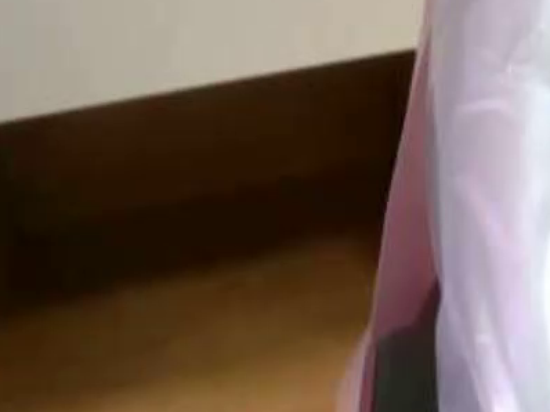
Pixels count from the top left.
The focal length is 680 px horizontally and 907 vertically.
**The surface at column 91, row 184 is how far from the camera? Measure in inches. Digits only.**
28.0

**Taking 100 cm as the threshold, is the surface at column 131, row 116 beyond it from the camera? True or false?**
false

